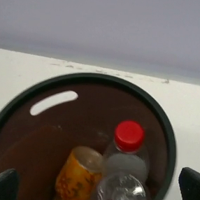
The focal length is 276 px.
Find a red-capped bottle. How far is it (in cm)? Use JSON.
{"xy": [128, 147], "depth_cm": 29.3}
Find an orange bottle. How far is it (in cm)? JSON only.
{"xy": [75, 180], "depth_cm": 39.7}
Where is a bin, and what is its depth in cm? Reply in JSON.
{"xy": [82, 77], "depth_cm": 31.8}
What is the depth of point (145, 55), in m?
0.626
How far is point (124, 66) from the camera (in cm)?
65.3
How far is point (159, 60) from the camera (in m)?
0.627
